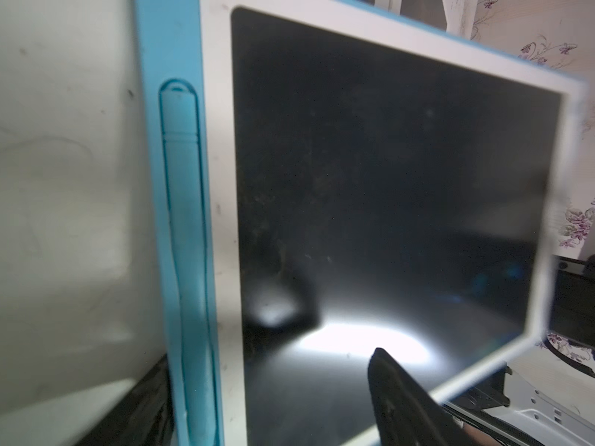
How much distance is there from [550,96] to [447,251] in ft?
0.36

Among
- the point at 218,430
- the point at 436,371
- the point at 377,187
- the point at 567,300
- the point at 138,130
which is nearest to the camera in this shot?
the point at 138,130

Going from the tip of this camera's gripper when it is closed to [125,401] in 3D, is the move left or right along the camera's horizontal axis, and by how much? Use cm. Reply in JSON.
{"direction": "left", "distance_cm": 4.0}

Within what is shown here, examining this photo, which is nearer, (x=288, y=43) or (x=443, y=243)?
(x=288, y=43)

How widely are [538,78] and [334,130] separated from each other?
14.0 centimetres

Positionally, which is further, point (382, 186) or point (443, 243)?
point (443, 243)

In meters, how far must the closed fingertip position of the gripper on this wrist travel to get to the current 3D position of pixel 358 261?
0.05

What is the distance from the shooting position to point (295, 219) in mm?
91

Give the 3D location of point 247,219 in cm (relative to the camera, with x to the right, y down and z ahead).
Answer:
(-1.7, -0.1, 8.0)

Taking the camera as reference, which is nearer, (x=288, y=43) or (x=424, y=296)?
(x=288, y=43)

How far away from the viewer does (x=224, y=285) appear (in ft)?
0.26

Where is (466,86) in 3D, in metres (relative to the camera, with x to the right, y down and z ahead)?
(0.079, -0.060, 0.124)

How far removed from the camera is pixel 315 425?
0.383 ft

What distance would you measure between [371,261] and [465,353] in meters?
0.11

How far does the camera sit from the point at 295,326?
99mm

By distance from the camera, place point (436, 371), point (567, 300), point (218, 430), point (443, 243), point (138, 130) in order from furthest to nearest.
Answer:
point (567, 300) → point (436, 371) → point (443, 243) → point (218, 430) → point (138, 130)

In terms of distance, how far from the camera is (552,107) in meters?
0.16

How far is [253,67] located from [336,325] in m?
0.10

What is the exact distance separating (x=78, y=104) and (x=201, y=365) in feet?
0.25

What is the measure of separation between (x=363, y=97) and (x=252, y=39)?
46 millimetres

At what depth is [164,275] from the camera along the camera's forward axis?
0.07 m

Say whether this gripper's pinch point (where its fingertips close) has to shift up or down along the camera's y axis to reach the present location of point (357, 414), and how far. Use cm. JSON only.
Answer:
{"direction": "down", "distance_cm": 4.1}

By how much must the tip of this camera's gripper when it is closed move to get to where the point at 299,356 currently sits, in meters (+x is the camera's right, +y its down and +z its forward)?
(0.009, 0.002, 0.008)

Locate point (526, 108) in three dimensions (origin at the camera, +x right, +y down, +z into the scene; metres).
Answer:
(0.125, -0.059, 0.148)

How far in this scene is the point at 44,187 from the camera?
2.06 inches

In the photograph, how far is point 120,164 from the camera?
63mm

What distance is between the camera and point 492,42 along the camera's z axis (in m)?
0.67
